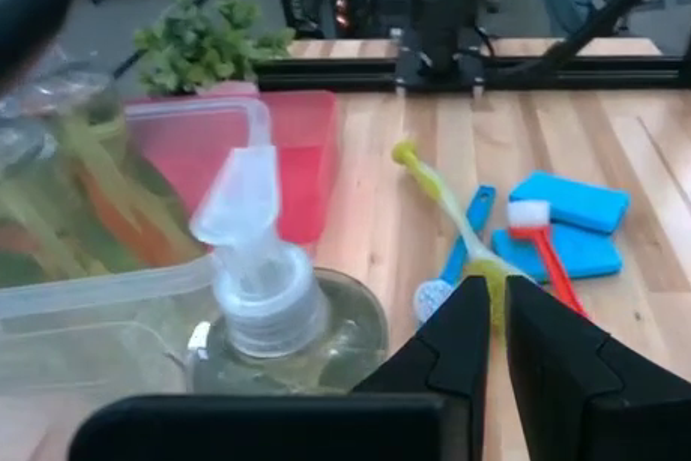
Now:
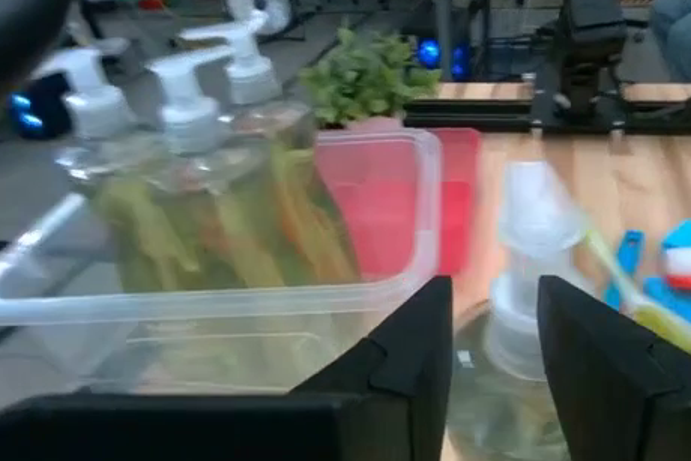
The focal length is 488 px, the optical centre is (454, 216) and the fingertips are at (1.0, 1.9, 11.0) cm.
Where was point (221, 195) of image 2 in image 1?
out of view
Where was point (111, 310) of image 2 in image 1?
out of view
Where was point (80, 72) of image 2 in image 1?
out of view
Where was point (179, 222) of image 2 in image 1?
out of view
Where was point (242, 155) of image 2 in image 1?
[15, 138]
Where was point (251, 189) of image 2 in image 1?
[33, 174]
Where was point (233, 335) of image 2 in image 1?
[45, 332]
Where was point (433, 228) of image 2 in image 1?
[270, 199]
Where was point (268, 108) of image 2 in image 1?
[53, 84]
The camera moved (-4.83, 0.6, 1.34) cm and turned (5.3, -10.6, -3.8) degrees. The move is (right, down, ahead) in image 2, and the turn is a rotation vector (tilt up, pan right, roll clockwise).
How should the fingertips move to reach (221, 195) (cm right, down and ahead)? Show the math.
Same point in image 1: out of view, so can't triangulate
Depth by eye ≈ 23.9 cm
Right of the camera = (x − centre x) × depth / focal length = (221 − 454) × 23.9 / 488 = -11.4 cm
Down from the camera = (y − centre y) × depth / focal length = (195 − 216) × 23.9 / 488 = -1.0 cm
From the fingertips = (right, down, depth) − fingertips = (-11.4, -1.0, 23.9) − (1.0, 1.9, 11.0) = (-12.4, -2.9, 12.9) cm
Would closing now pinch that exact spot? no
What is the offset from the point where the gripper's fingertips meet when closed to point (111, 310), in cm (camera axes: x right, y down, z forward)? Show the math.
Same point in image 1: out of view, so can't triangulate
Depth by eye ≈ 23.1 cm
Right of the camera ≈ -16.4 cm
Down from the camera ≈ 4.5 cm
From the fingertips = (right, down, depth) − fingertips = (-16.4, 4.5, 23.1) − (1.0, 1.9, 11.0) = (-17.4, 2.6, 12.1) cm
Would closing now pinch that exact spot? no
